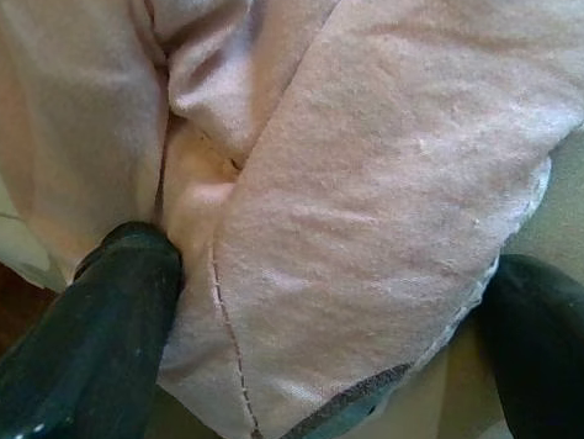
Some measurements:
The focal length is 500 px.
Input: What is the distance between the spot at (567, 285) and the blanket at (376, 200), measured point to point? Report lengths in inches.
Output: 1.4
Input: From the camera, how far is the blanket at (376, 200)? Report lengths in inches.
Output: 3.1
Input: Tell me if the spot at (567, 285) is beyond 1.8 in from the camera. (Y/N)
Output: Y
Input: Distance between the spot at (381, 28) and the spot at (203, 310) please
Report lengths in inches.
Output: 2.2
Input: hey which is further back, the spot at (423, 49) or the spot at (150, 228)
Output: spot at (150, 228)
